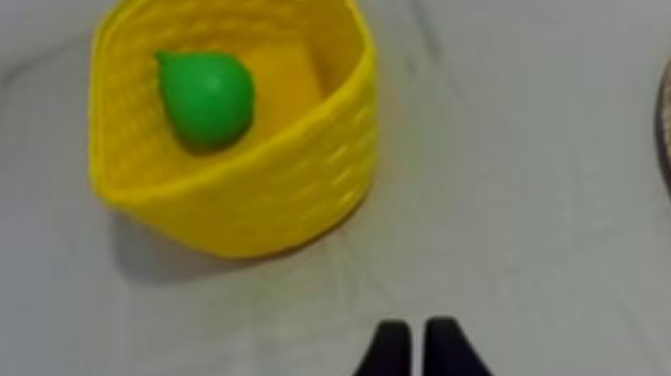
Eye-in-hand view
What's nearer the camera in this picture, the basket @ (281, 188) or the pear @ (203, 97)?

the basket

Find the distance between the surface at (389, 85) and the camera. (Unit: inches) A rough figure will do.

21in

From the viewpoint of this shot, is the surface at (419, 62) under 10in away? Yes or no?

no

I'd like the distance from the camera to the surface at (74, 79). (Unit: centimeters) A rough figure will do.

66cm

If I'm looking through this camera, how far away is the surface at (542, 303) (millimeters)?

383mm

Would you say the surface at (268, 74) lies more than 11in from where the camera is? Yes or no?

yes

